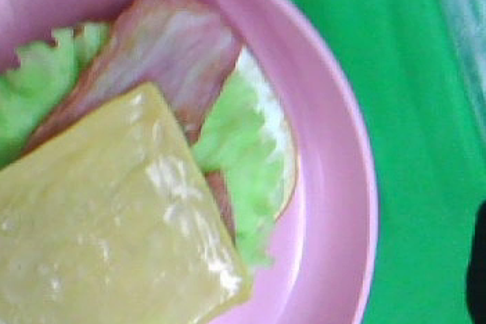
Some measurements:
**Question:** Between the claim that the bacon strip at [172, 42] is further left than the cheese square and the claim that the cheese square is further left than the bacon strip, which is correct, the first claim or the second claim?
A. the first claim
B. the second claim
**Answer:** B

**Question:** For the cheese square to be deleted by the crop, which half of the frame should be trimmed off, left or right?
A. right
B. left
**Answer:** B

